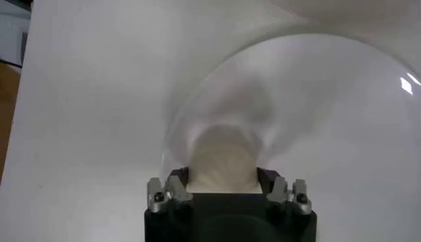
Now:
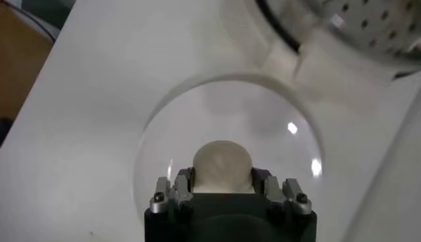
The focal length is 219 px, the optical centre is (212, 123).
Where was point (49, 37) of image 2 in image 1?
hidden
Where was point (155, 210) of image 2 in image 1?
on the gripper
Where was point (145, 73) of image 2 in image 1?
[144, 72]
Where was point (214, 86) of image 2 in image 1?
[243, 57]
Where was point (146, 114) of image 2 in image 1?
[161, 125]
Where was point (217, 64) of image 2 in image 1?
[238, 27]
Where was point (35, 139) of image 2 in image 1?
[31, 199]
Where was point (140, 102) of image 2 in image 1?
[149, 112]
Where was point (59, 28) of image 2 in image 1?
hidden
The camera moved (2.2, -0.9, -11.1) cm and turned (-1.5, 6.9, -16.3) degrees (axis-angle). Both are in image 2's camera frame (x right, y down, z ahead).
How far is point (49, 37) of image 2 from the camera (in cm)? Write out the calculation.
In image 1: hidden, so can't triangulate
Depth by eye ≈ 88.1 cm
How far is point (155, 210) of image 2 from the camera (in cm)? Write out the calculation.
In image 1: it moves with the camera, so can't triangulate
Depth by eye ≈ 14.3 cm
